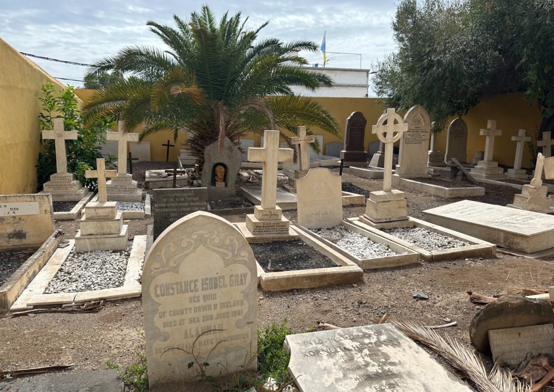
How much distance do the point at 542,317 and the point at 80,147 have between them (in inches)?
385

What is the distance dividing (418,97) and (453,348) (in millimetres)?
11044

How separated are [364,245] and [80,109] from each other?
26.0 ft

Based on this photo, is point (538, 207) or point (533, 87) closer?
point (538, 207)

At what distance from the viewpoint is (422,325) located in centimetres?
337

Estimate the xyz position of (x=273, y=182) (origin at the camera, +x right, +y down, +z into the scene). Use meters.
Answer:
(-0.05, -0.21, 5.92)

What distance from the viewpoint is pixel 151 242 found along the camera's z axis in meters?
5.69

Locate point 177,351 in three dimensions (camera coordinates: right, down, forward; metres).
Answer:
(-0.66, 1.03, 2.51)

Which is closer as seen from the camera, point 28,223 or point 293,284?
point 293,284

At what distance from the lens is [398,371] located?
2.41 meters

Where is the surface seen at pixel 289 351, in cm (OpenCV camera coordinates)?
(9, 112, 270)

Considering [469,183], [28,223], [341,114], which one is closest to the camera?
[28,223]

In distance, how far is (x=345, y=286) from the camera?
4.35m

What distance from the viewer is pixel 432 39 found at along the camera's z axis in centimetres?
1179

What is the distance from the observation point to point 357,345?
2.65 m

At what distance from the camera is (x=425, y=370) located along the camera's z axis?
2.45 metres

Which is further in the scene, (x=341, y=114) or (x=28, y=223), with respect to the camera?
(x=341, y=114)

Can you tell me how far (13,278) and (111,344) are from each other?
5.33ft

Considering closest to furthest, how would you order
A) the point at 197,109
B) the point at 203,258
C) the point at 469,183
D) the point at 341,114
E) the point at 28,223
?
1. the point at 203,258
2. the point at 28,223
3. the point at 197,109
4. the point at 469,183
5. the point at 341,114

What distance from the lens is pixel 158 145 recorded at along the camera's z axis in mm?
16293

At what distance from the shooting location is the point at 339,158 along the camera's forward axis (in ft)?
52.0

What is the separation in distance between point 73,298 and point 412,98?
11887 millimetres

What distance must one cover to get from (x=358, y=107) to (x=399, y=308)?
16057 millimetres
